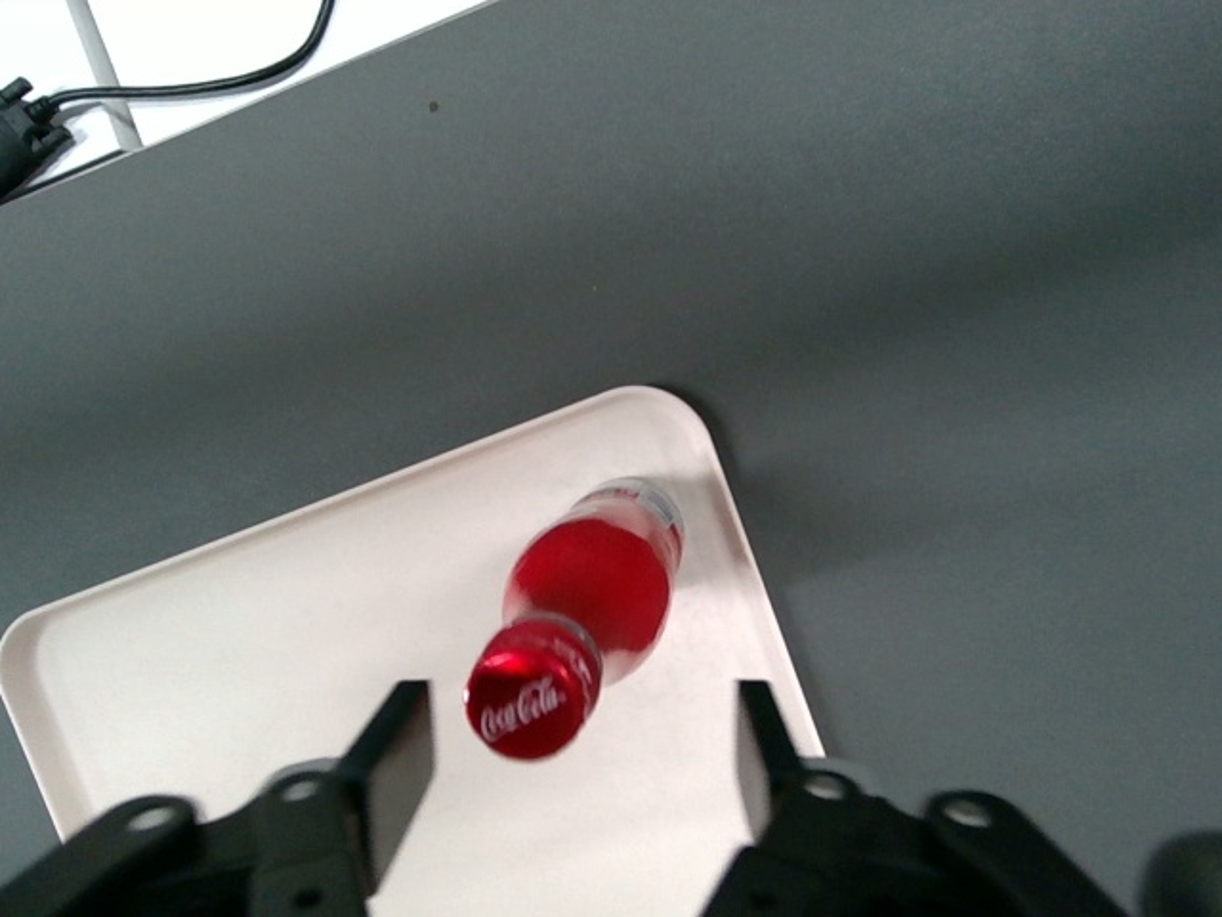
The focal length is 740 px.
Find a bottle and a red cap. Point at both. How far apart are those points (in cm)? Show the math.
Bottle: at (587, 591), depth ≈ 20.0 cm
Red cap: at (531, 686), depth ≈ 15.8 cm
Offset across the image ≈ 1.7 cm
Depth offset = 20.0 - 15.8 = 4.2 cm
Straight-line distance = √(offset across the image² + depth offset²) = √(1.7² + 4.2²) = 4.5 cm
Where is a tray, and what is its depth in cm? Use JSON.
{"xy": [235, 660], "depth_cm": 35.1}
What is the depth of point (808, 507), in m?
0.321
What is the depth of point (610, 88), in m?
0.314
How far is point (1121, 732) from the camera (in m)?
0.316
